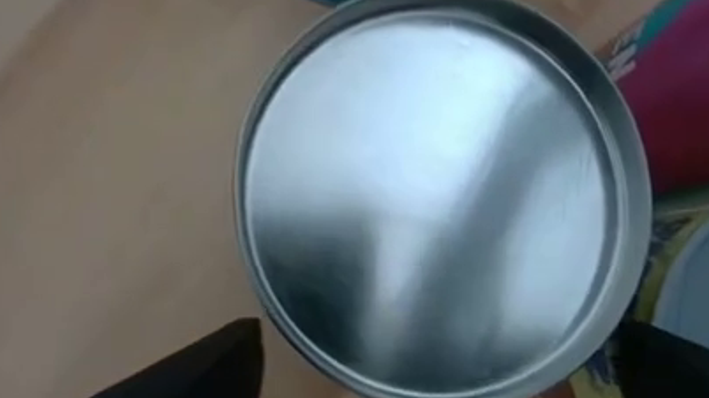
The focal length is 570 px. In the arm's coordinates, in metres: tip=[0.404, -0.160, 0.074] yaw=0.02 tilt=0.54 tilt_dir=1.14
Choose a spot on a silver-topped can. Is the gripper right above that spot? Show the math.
Silver-topped can: pixel (445, 219)
Where the gripper would land: (450, 349)
Offset right in the picture: about -0.002 m
Offset up in the picture: about 0.025 m
Picture right, in the arm's axes = (cos(yaw), sin(yaw)) = (cos(0.02), sin(0.02)) = (1.000, 0.020)
Picture up, in the arm's axes = (-sin(yaw), cos(yaw)) = (-0.020, 1.000)
Move = offset right * picture right + offset up * picture up = -0.002 * (1.000, 0.020) + 0.025 * (-0.020, 1.000) = (-0.003, 0.025) m
New position = tip + move = (0.404, -0.160) + (-0.003, 0.025) = (0.401, -0.135) m
Distance to move = sqrt((-0.003)^2 + 0.025^2) = 0.025 m
Lined up (within 0.02 m)? 0.025 >= 0.02, so no
